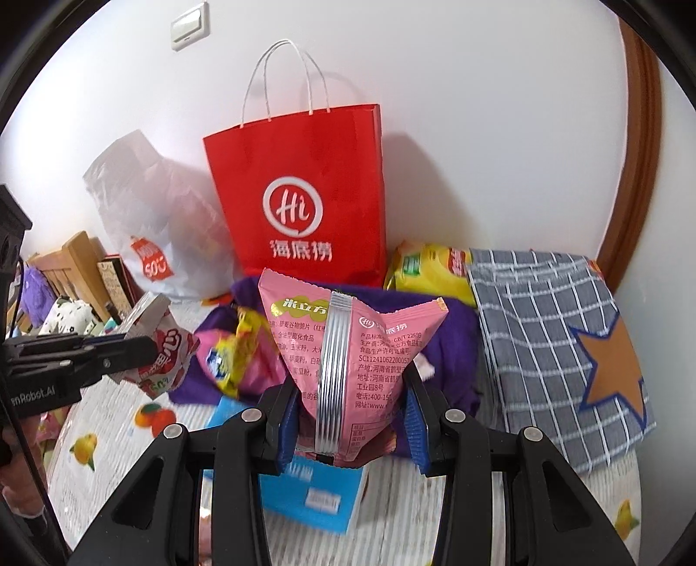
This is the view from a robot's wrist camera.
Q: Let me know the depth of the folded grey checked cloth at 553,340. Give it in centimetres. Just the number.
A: 28.2
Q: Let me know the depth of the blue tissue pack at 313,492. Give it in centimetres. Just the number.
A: 16.3
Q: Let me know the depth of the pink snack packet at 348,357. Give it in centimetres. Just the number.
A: 8.9
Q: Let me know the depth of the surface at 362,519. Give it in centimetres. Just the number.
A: 18.5
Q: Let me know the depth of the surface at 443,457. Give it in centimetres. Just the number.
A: 6.3
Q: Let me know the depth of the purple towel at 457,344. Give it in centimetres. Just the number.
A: 29.5
